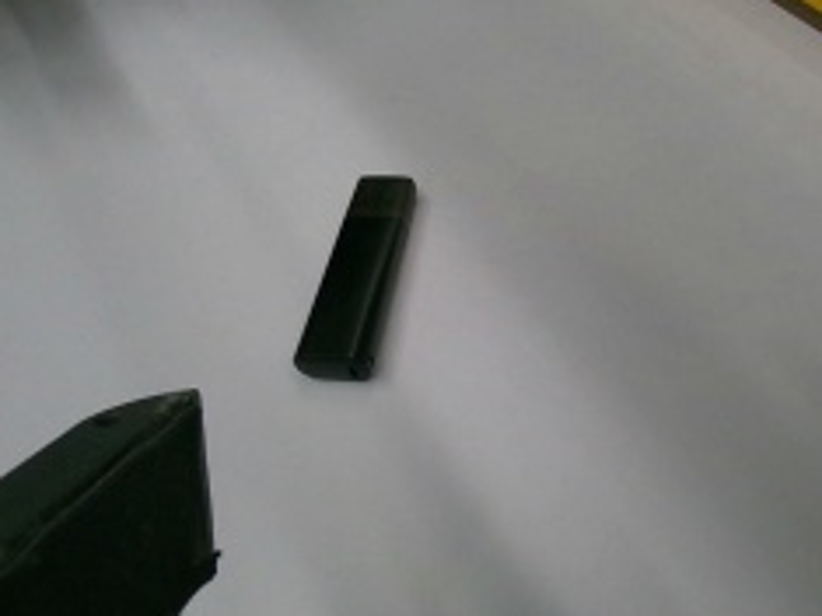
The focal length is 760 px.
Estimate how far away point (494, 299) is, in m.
0.19
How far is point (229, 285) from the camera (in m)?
0.20
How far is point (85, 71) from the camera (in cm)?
26.4
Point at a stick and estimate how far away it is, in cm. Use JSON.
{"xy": [358, 274], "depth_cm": 18.9}
